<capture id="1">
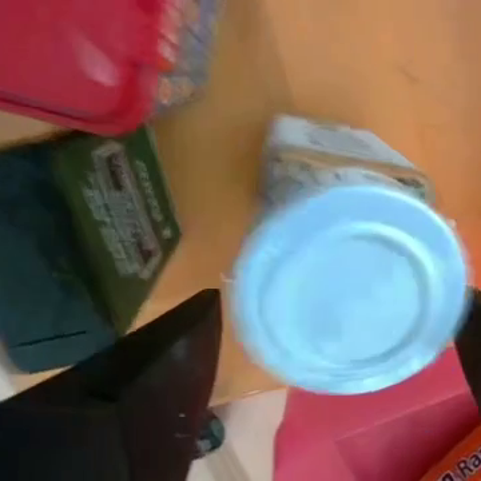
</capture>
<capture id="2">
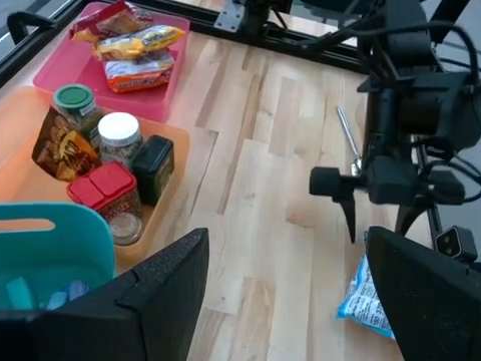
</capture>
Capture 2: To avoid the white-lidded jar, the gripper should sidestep right.
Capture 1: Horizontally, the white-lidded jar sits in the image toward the right.
